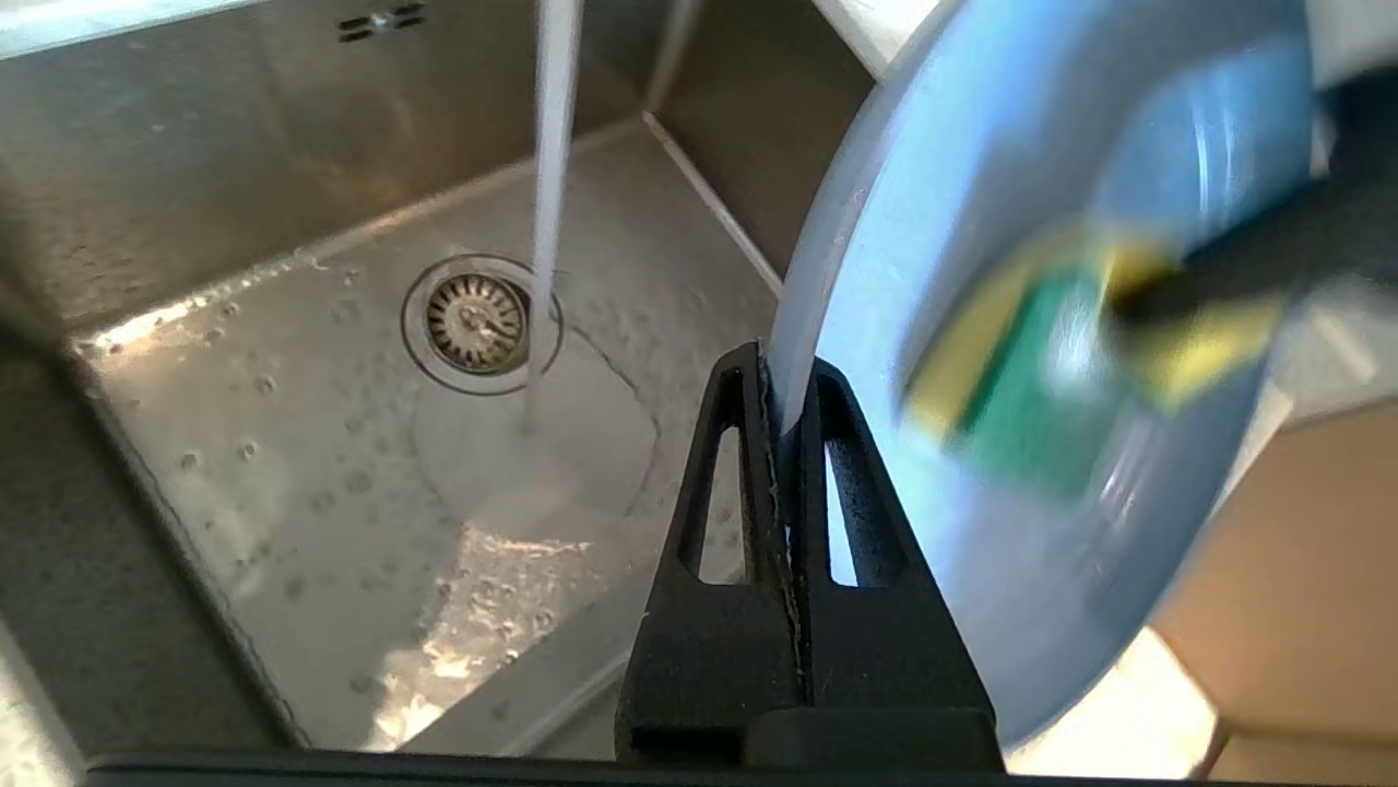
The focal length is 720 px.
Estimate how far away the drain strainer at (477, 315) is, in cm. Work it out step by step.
True span ≈ 8.3 cm
Edges: (477, 273), (477, 374)
Span in pixels = 374 - 273 = 101 px
Depth = focal length · true span / span in pixels = 720 · 8.3 / 101 = 59.2 cm
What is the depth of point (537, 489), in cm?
53.6
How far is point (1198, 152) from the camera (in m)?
0.186
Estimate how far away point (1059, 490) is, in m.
0.205
